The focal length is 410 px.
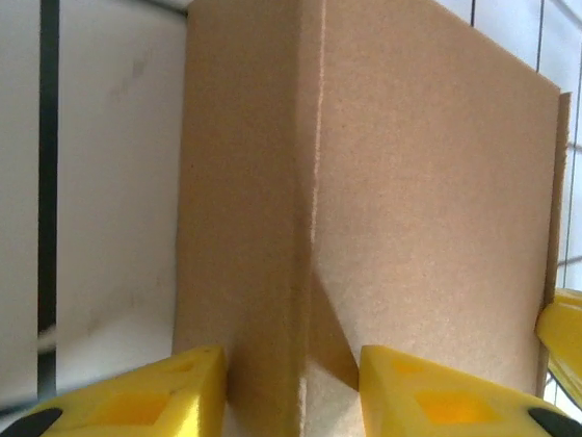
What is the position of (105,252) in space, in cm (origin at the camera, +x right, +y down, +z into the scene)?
(-4.7, 0.9, 10.3)

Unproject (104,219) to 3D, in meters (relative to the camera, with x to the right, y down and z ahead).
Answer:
(-0.047, 0.000, 0.102)

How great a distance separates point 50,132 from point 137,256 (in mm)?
37

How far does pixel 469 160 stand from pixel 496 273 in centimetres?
4.5

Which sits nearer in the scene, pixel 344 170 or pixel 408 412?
pixel 408 412

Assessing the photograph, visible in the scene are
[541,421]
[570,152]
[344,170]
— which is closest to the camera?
[541,421]

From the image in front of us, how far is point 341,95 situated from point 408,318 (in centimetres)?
6.2

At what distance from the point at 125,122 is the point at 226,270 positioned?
46 millimetres

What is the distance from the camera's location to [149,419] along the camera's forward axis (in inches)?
2.84

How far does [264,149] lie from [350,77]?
0.025 metres

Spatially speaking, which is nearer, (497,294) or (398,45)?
(398,45)

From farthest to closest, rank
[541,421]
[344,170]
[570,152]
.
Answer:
[570,152] > [344,170] > [541,421]

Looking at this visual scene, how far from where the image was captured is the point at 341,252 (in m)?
0.090

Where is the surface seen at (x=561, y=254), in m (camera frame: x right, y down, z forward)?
(0.230, 0.030, 0.350)

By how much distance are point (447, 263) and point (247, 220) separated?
0.216 ft

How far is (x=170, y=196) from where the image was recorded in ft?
0.372

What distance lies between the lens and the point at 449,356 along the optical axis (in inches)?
5.02

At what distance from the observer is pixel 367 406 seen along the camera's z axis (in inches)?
3.47

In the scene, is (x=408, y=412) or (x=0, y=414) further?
(x=0, y=414)

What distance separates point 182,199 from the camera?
114 mm

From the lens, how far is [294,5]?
8.1 centimetres

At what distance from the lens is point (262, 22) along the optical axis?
8.8 cm

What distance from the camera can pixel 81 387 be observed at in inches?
3.98
